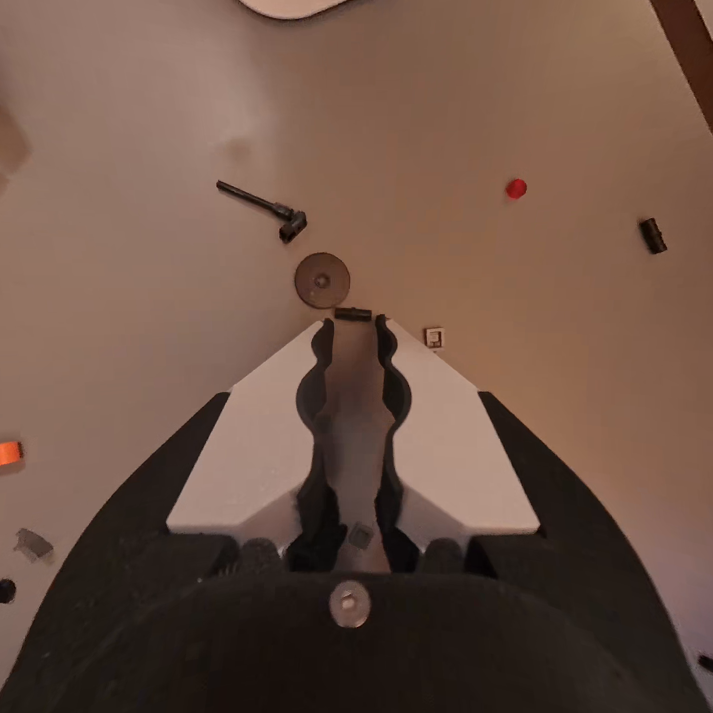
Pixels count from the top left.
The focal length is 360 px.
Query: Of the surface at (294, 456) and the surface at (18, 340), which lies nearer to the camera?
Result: The surface at (294, 456)
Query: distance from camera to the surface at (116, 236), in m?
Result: Around 0.153 m
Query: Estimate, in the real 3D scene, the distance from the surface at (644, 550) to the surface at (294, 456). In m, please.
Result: Around 0.182 m
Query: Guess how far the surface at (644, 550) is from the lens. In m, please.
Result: Around 0.164 m
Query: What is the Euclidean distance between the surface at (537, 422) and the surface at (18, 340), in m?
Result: Around 0.228 m
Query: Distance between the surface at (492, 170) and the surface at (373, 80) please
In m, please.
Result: Around 0.067 m
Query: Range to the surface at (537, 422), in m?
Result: Around 0.163 m
